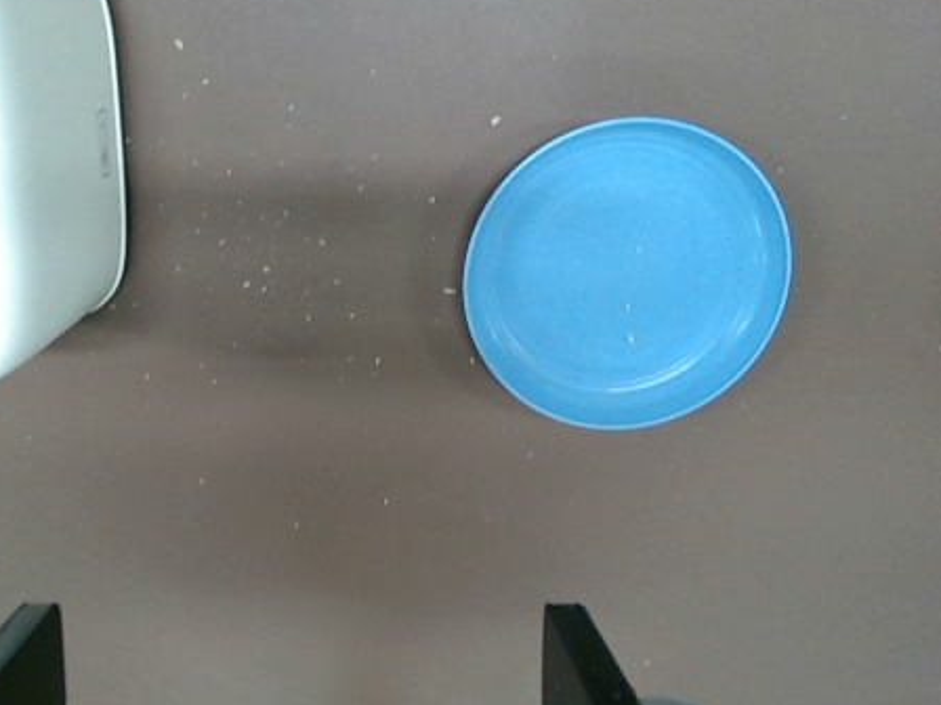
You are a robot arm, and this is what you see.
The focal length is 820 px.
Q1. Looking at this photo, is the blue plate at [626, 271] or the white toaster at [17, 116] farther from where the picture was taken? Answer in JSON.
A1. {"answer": "blue plate"}

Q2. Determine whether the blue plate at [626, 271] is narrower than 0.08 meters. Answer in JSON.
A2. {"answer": false}

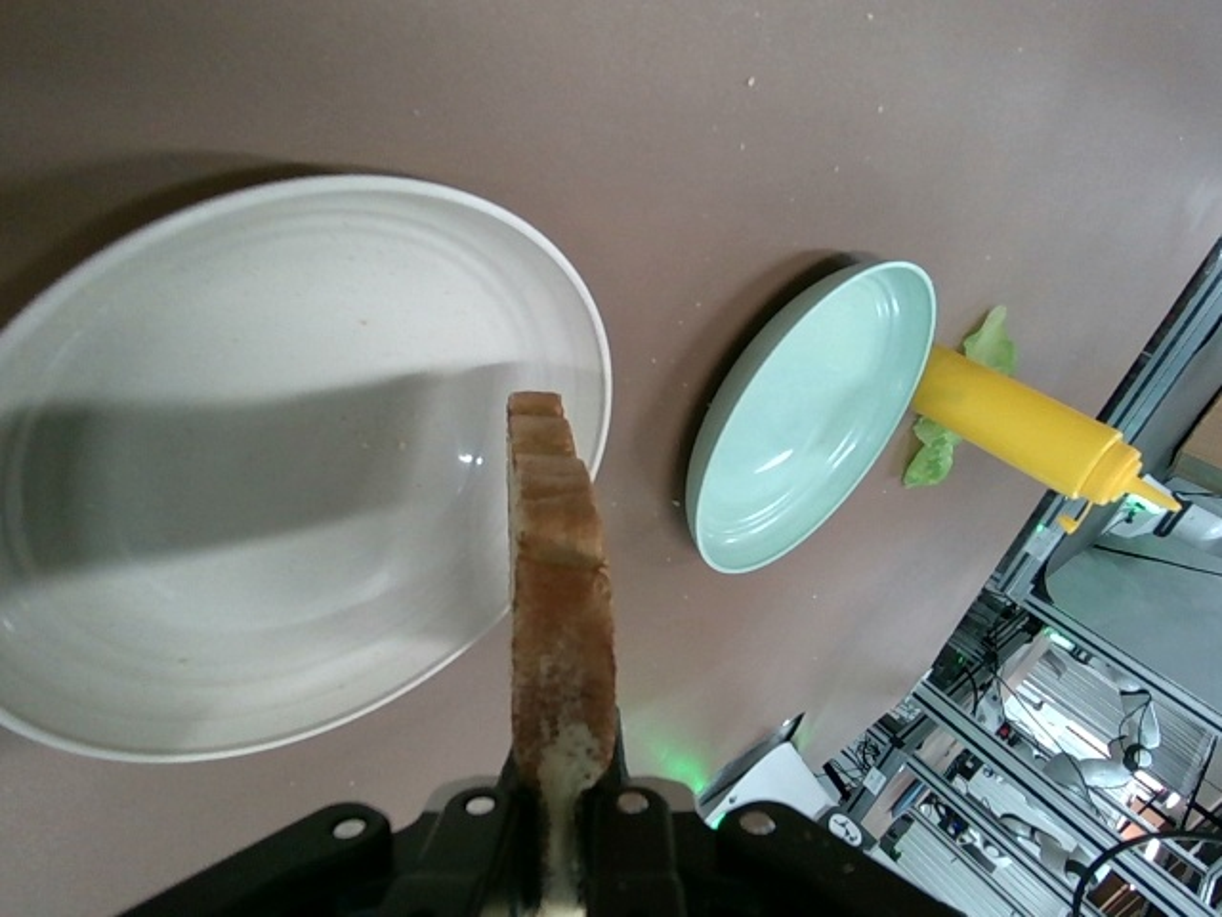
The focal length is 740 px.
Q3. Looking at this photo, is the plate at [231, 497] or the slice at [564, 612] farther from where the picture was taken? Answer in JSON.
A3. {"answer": "plate"}

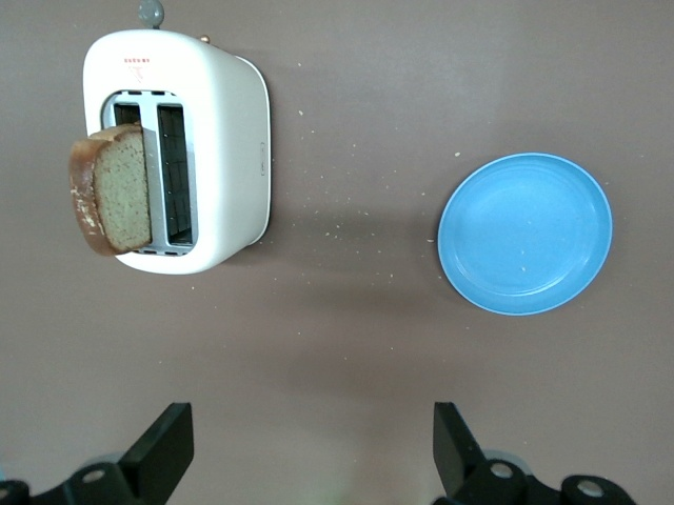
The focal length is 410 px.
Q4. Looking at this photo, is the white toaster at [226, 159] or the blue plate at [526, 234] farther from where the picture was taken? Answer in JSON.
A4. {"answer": "blue plate"}

